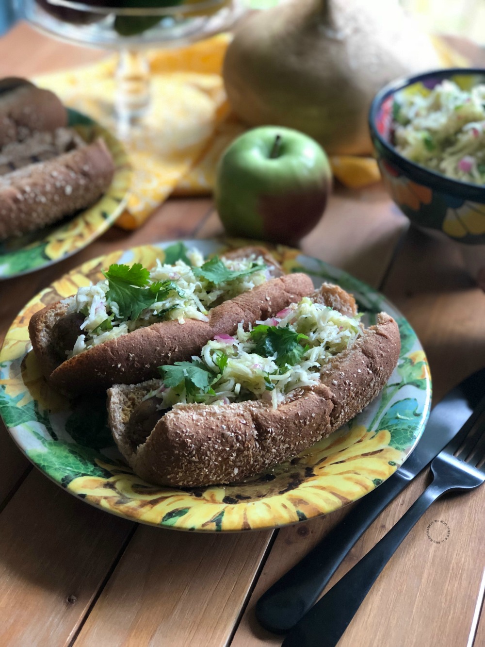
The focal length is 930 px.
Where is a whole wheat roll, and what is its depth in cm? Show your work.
Location: (252, 423)
Opposite edges: (128, 461), (397, 360)
Size in pixels = √((397 - 128)² + (461 - 360)²) = 287 px
Physical size ≈ 14.1 cm
Depth = focal length × physical size / size in pixels = 930 × 14.1 / 287 = 45.7 cm
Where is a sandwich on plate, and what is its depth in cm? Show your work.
Location: (255, 392)
Opposite edges: (123, 454), (397, 327)
Size in pixels = √((397 - 123)² + (454 - 327)²) = 302 px
Physical size ≈ 15.2 cm
Depth = focal length × physical size / size in pixels = 930 × 15.2 / 302 = 46.8 cm
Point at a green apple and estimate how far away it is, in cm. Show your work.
Location: (273, 184)
Opposite edges: (228, 232), (314, 140)
Size in pixels = √((314 - 228)² + (232 - 140)²) = 126 px
Physical size ≈ 8.2 cm
Depth = focal length × physical size / size in pixels = 930 × 8.2 / 126 = 60.5 cm
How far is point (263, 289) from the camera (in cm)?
51.9
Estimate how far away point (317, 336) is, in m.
0.49
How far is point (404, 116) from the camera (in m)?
0.63
